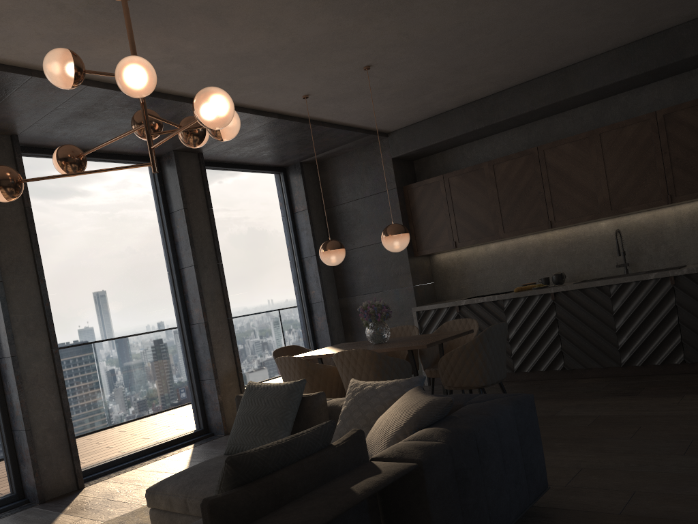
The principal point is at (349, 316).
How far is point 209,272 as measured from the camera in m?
6.42

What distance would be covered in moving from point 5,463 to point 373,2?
4512 mm

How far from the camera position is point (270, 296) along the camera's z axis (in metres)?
7.45

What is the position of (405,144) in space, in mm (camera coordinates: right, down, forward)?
(660, -2021, 7070)

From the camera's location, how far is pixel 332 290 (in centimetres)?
794

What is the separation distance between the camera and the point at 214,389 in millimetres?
6304

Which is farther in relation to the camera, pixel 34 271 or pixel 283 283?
pixel 283 283

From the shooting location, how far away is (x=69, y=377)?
17.8 feet

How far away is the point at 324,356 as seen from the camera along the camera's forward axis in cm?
513

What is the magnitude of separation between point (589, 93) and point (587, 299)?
2.00m

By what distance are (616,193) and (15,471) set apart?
5955 mm

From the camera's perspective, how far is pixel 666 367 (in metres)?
5.59

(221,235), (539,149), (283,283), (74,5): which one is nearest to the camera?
(74,5)

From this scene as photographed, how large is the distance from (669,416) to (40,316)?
4.95m

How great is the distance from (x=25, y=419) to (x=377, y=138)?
15.6ft

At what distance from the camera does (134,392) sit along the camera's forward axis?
589cm

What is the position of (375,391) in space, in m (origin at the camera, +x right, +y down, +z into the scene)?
(0.14, 0.41, 3.31)

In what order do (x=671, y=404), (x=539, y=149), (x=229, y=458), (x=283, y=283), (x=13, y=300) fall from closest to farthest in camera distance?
(x=229, y=458)
(x=671, y=404)
(x=13, y=300)
(x=539, y=149)
(x=283, y=283)

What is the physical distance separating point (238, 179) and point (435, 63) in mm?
2990

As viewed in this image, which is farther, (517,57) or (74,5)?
(517,57)

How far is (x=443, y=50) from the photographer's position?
4.90m

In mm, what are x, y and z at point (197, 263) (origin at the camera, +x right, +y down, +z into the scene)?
(-1580, -564, 6271)

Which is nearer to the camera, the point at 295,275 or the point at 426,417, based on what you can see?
the point at 426,417
